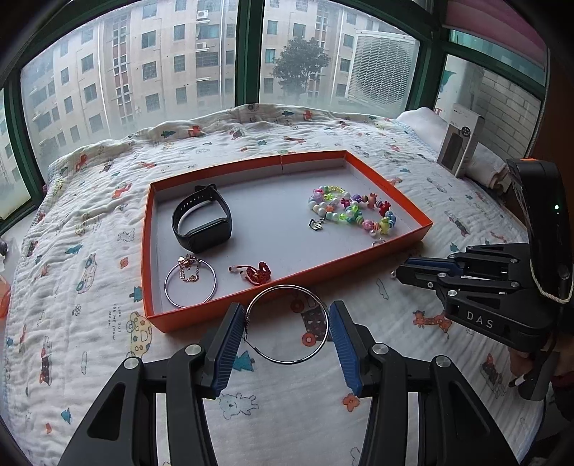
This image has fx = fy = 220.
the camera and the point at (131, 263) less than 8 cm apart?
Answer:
nope
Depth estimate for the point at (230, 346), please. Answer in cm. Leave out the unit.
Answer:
9.1
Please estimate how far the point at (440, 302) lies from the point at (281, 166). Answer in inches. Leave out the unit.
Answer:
10.6
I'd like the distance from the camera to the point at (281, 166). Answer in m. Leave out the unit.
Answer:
0.305
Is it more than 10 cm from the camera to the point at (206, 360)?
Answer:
nope
